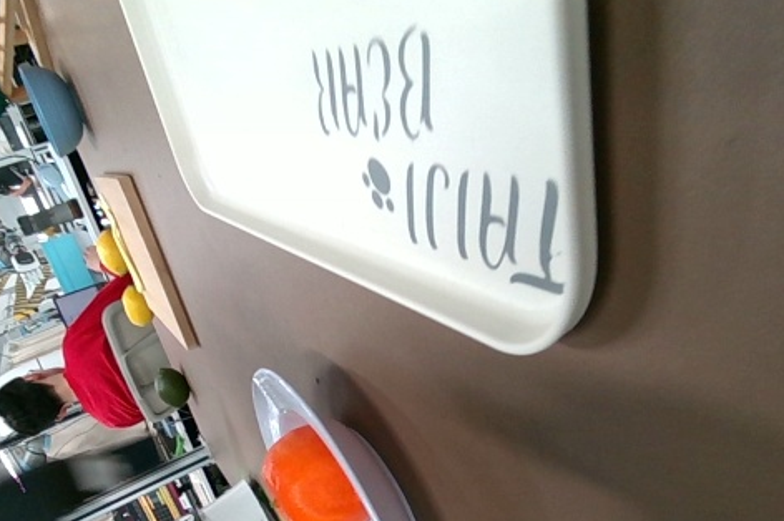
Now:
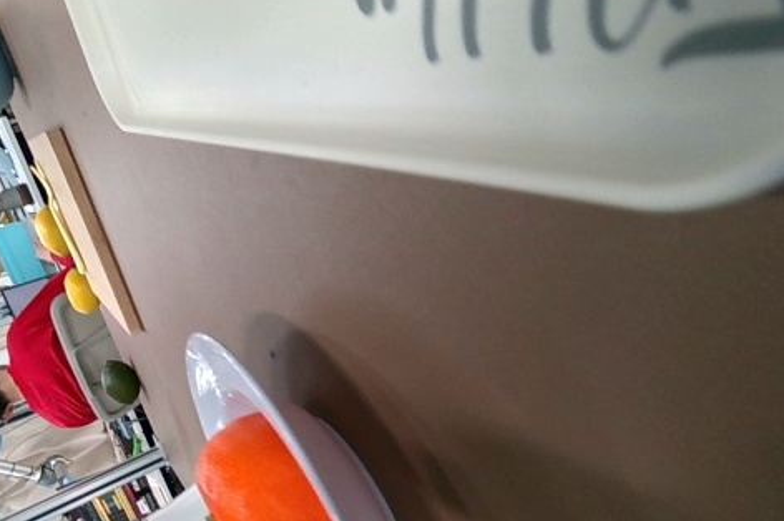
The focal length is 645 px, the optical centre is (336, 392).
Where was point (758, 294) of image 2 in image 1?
[562, 385]
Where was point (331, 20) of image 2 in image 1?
[358, 200]
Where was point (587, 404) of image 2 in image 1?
[505, 431]
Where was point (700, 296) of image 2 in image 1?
[543, 382]
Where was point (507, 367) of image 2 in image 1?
[465, 407]
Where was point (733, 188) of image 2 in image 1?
[532, 347]
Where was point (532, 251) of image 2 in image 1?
[471, 346]
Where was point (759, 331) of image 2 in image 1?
[566, 402]
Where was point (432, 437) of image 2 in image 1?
[428, 446]
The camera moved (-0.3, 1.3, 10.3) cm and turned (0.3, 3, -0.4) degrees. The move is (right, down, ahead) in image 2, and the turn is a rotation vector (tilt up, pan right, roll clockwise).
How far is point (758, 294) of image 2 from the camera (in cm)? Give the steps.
In image 1: (562, 385)
Lens distortion: small
Corrected for the turn = (562, 385) rotated by (-0.3, -3, 0.4) degrees = (525, 390)
Parallax in x = 525 - 758 = -233 px
Pixels from centre = 525 - 336 = 189 px
Depth = (focal length · move right - pixels from centre · move ahead) / parallax = (645 · (-0.3) - 189 · 10.3) / (-233) = (-193.5 - 1946.7) / (-233) = -2140.2 / (-233) = 9.2 cm
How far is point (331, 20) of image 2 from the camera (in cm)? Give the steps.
In image 1: (358, 200)
Lens distortion: small
Corrected for the turn = (358, 200) rotated by (-0.3, -3, 0.4) degrees = (326, 204)
Parallax in y = 204 - 20 = 184 px
Pixels from centre = 204 - 392 = -188 px
Depth = (focal length · move down - pixels from centre · move ahead) / parallax = (645 · 1.3 - (-188) · 10.3) / 184 = (838.5 - (-1936.4)) / 184 = 2774.9 / 184 = 15.1 cm
